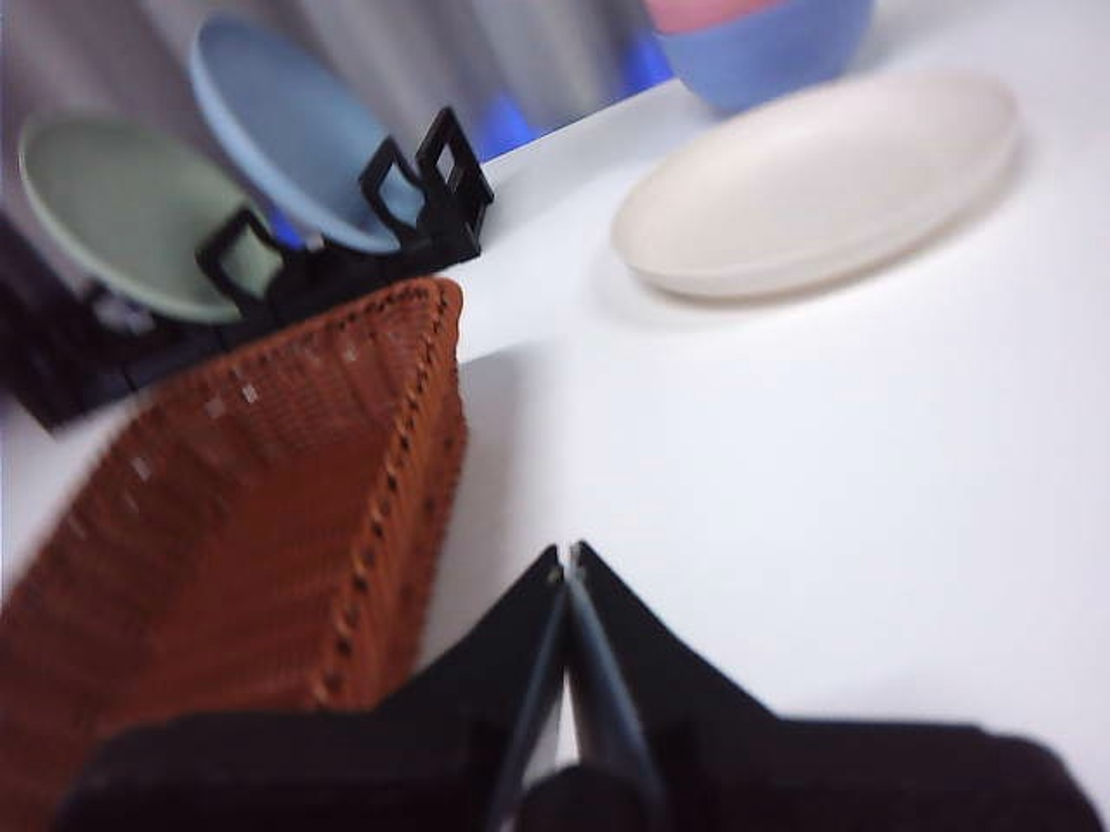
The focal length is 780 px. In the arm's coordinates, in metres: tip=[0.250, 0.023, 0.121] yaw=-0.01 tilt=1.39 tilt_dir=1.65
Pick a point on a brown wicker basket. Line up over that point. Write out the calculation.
Brown wicker basket: at (240, 559)
Spot straight below the gripper: below the image
Gap right in the image ≈ -0.207 m
Gap up in the image ≈ 0.175 m
Image right, in the arm's axes = (cos(yaw), sin(yaw)) = (cos(-0.01), sin(-0.01)) = (1.000, -0.010)
Image up, in the arm's axes = (-sin(yaw), cos(yaw)) = (0.010, 1.000)
Move = gap right × image right + gap up × image up = -0.207 × (1.000, -0.010) + 0.175 × (0.010, 1.000) = (-0.205, 0.177) m
Goal = tip + move = (0.250, 0.023) + (-0.205, 0.177) = (0.045, 0.200) m
Distance to move = √((-0.205)² + 0.177²) = 0.271 m
Already lined up (within 0.02 m)? 0.271 ≥ 0.02, so no
